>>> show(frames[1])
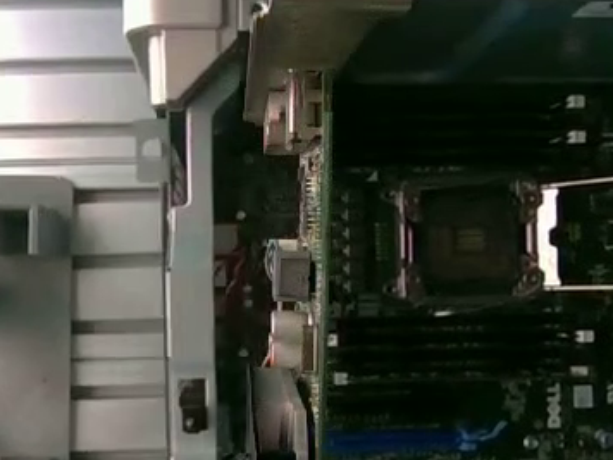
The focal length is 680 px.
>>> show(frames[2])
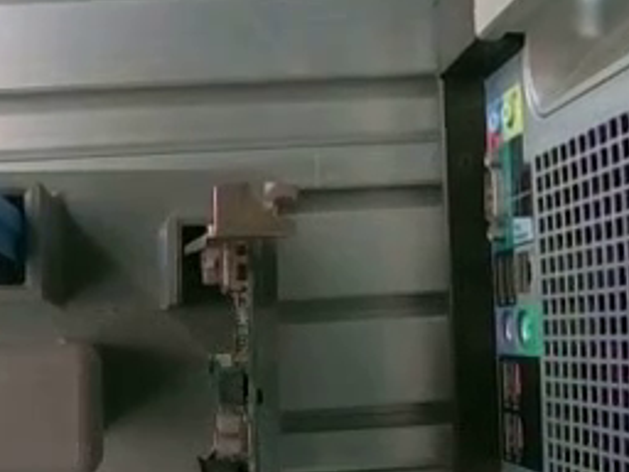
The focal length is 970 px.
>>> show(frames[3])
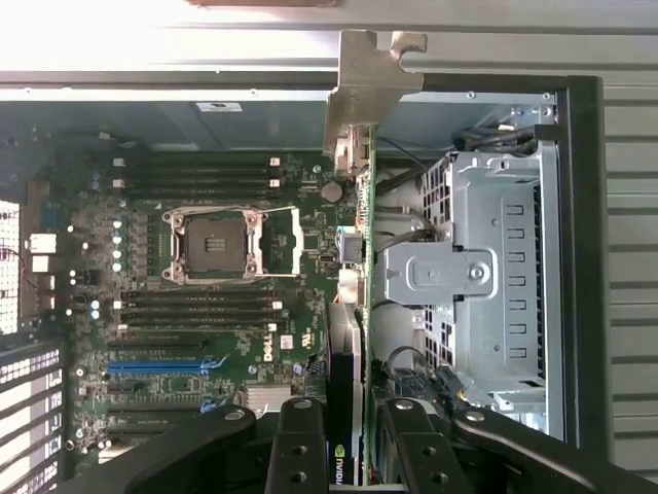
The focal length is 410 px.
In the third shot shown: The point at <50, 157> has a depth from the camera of 355 millimetres.
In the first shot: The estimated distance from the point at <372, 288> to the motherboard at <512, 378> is 99 millimetres.
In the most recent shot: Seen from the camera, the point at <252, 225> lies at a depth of 393 millimetres.
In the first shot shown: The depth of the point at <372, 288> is 403 millimetres.
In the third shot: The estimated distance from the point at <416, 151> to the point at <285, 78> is 178 millimetres.
